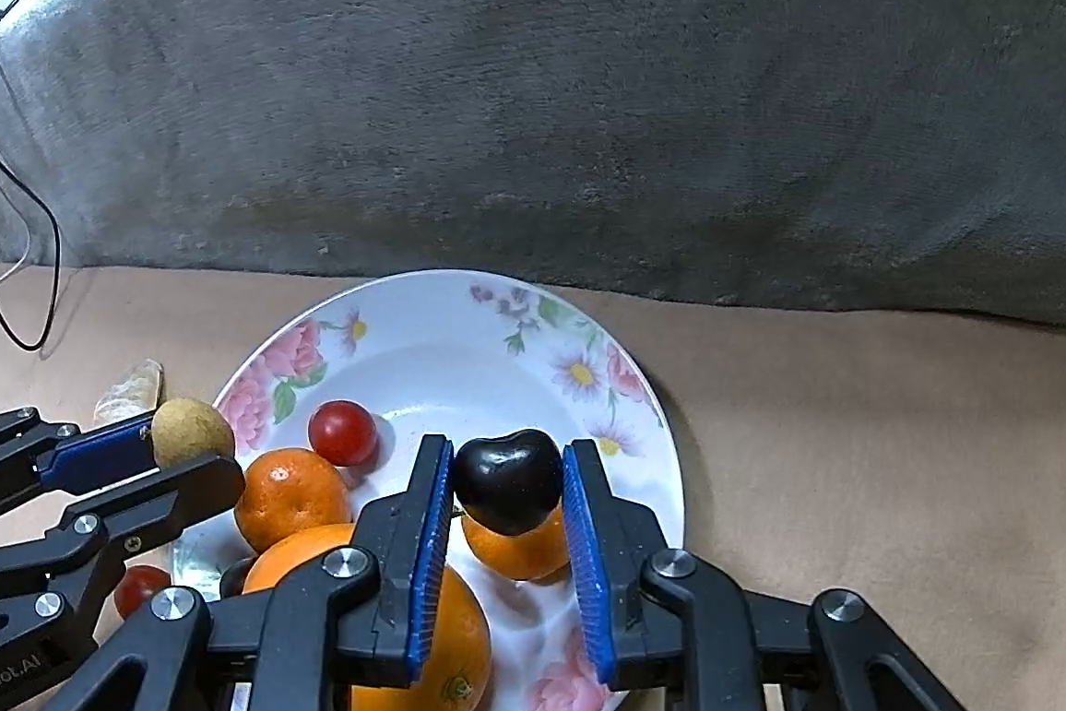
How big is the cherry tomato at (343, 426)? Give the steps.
Physical size ≈ 2.4 cm
Edge pixels: (343, 400), (343, 468)
Size in the image = 468 − 400 = 68 px
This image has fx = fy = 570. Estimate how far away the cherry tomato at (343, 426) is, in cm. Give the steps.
Depth = focal length × physical size ÷ size in the image = 570 × 2.4 ÷ 68 = 20.1 cm
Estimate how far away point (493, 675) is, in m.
0.139
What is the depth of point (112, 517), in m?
0.113
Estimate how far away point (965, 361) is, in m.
0.164
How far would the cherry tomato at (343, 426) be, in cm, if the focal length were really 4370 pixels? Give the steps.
Depth = focal length × physical size ÷ size in the image = 4370 × 2.4 ÷ 68 = 154.2 cm
